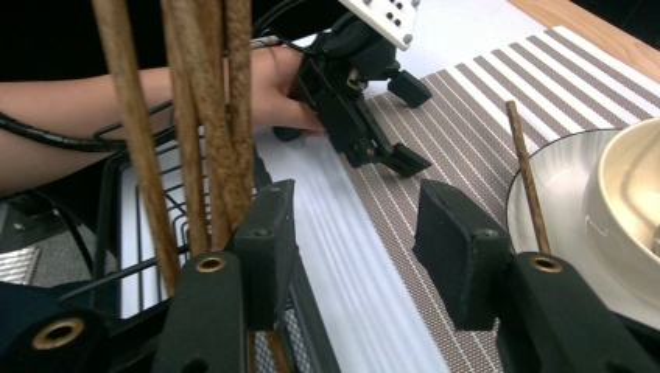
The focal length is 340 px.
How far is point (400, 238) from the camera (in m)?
0.270
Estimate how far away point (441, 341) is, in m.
0.224
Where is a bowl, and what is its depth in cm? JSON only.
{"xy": [621, 191], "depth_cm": 23.7}
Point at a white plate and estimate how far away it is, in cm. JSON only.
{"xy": [564, 160], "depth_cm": 26.4}
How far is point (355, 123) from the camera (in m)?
0.247
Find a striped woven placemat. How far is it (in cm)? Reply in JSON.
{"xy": [578, 92], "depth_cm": 32.5}
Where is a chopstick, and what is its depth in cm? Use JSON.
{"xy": [512, 112], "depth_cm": 27.5}
